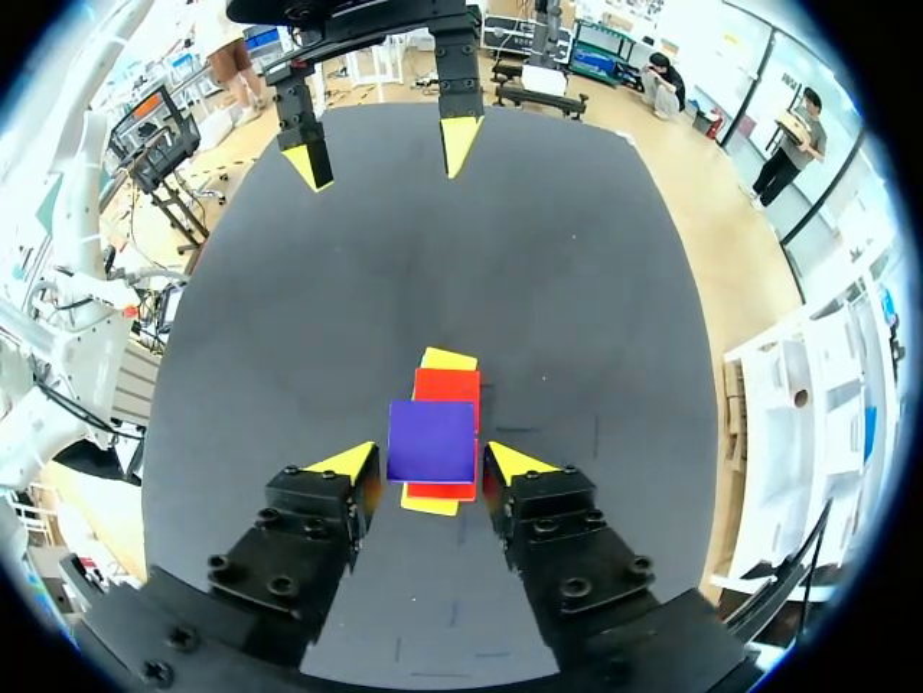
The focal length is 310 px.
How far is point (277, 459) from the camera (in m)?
0.232
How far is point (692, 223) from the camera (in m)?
1.365
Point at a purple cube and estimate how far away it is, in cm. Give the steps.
Position in the image: (430, 433)
Edges: (389, 441), (474, 443)
Size in pixels = sqrt((474 - 389)^2 + (443 - 441)^2) = 85 px
True size ≈ 3.0 cm
Depth = focal length * true size / size in pixels = 310 * 3.0 / 85 = 10.9 cm
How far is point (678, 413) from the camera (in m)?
0.243
